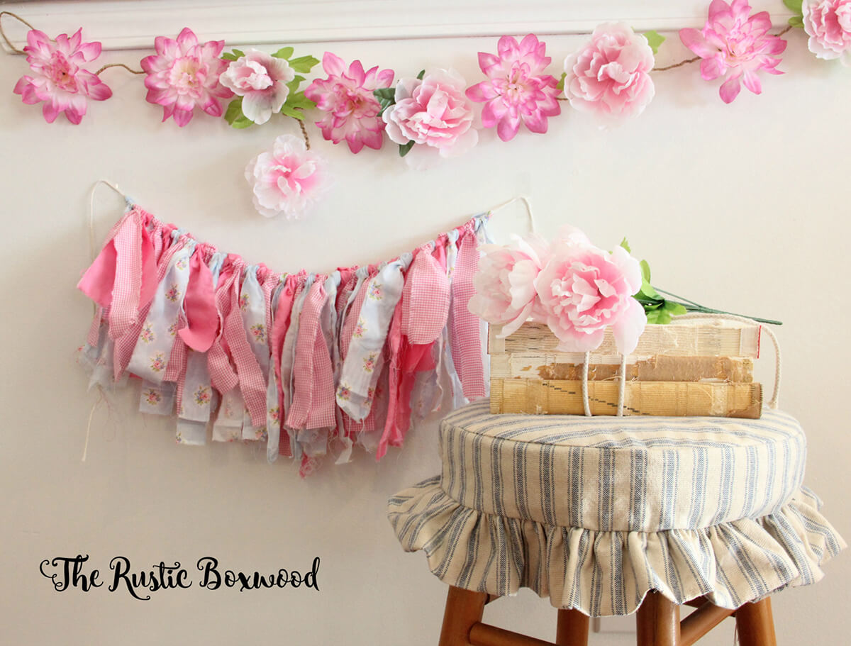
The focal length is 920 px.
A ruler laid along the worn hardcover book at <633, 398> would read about 0.236 m.
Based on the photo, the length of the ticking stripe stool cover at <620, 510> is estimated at 0.342 m.
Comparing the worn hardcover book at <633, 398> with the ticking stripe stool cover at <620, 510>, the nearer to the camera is the ticking stripe stool cover.
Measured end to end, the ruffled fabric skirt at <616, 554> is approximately 0.332 m.
